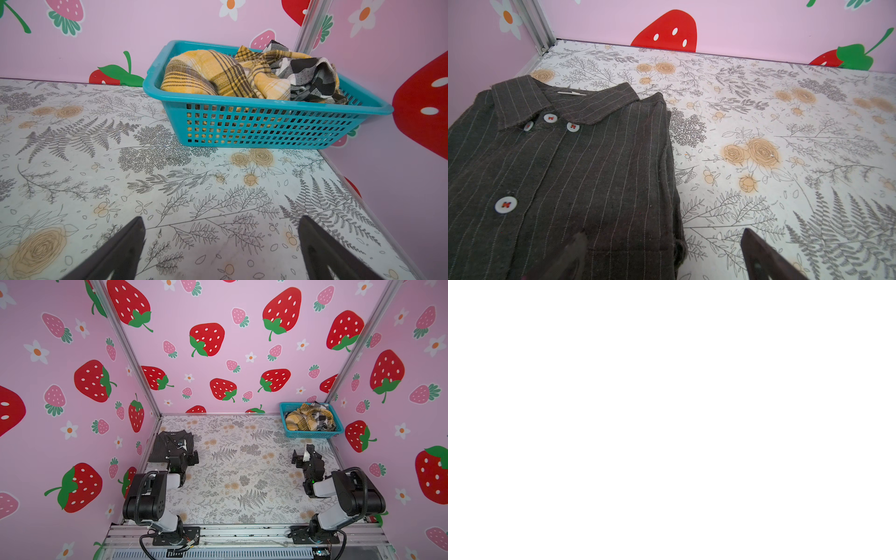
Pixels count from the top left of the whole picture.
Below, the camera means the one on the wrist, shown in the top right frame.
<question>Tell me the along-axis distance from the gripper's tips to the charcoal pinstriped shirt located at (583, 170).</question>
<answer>I'd say 5.5 cm.</answer>
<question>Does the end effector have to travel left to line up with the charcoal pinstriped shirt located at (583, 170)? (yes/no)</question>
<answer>Yes.</answer>
